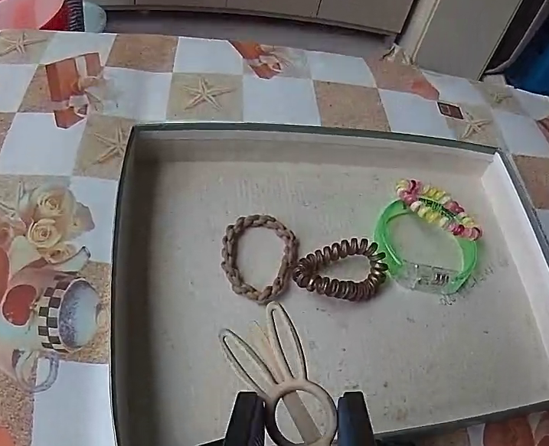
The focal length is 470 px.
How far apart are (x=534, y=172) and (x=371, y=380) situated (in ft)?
0.930

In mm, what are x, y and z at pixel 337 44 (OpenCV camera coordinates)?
(198, -591, 1472)

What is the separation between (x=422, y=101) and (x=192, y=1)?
1.174 m

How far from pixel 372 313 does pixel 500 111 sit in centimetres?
30.7

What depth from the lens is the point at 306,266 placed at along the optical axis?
286mm

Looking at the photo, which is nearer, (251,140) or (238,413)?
(238,413)

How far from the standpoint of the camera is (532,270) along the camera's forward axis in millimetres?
316

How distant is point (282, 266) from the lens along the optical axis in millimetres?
289

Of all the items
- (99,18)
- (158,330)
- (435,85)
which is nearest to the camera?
(158,330)

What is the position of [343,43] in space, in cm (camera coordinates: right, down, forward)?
(21.9, -59.9, 148.2)

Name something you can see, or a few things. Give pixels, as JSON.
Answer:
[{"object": "bunny clip", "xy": [278, 375]}]

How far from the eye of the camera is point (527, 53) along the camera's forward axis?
1429 millimetres

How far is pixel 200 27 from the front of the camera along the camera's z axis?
55.54 inches

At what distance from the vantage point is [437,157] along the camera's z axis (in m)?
0.365

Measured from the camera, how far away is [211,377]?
0.248 meters

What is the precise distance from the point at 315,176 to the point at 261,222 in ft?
0.214

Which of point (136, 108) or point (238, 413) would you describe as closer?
point (238, 413)

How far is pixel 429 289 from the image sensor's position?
0.303 metres
